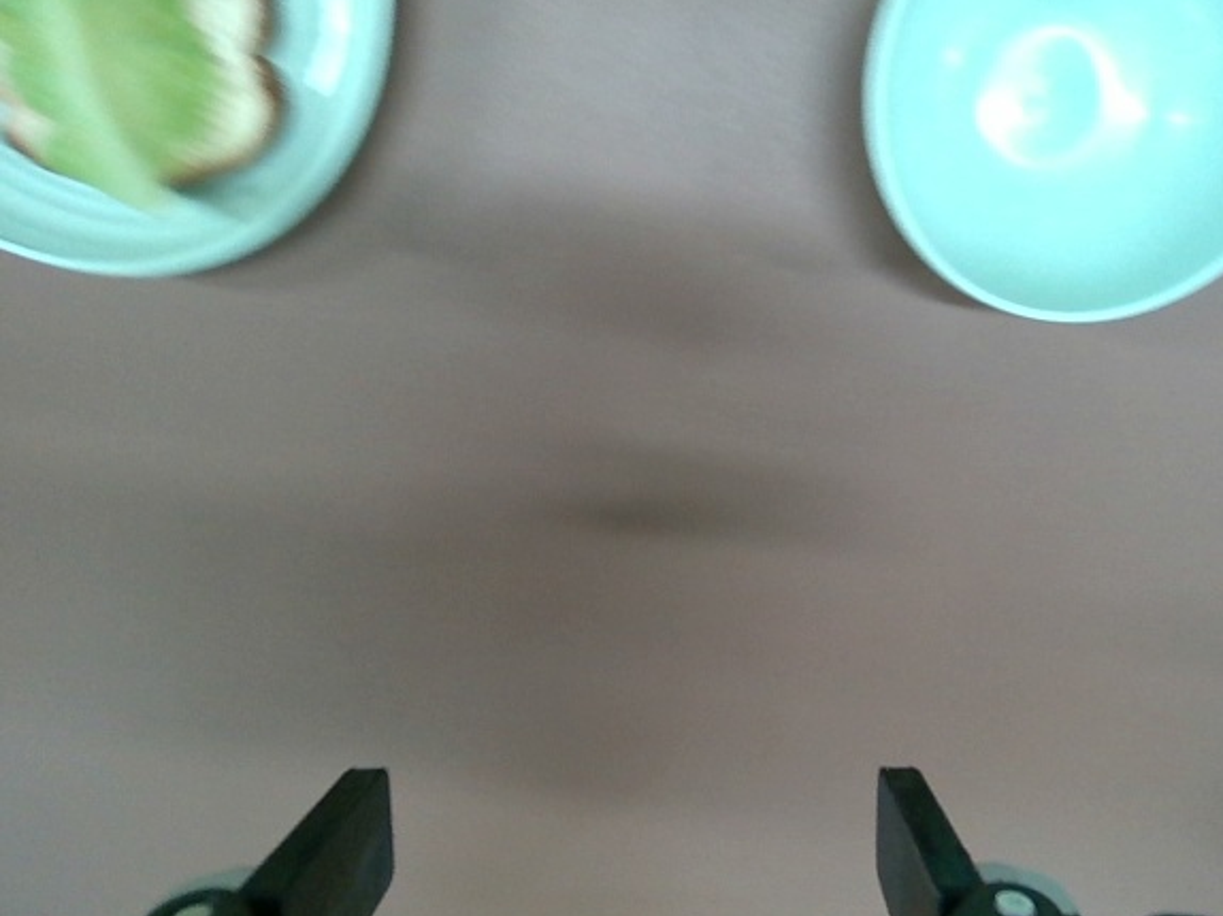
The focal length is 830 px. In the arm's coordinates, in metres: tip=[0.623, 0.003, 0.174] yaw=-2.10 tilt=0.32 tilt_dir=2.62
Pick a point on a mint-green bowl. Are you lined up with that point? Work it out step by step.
Mint-green bowl: pixel (1096, 124)
Where the gripper would land: (659, 448)
Offset right in the picture ≈ 0.151 m
Offset up in the picture ≈ 0.118 m
Picture right, in the arm's axes = (cos(yaw), sin(yaw)) = (cos(-2.10), sin(-2.10)) = (-0.505, -0.863)
Picture up, in the arm's axes = (-sin(yaw), cos(yaw)) = (0.863, -0.505)
Move = offset right · picture right + offset up · picture up = 0.151 · (-0.505, -0.863) + 0.118 · (0.863, -0.505) = (0.026, -0.190) m
Goal = tip + move = (0.623, 0.003) + (0.026, -0.190) = (0.649, -0.187) m
Length of the move = √(0.026² + (-0.190)²) = 0.192 m
Lined up (within 0.02 m)? 0.192 ≥ 0.02, so no
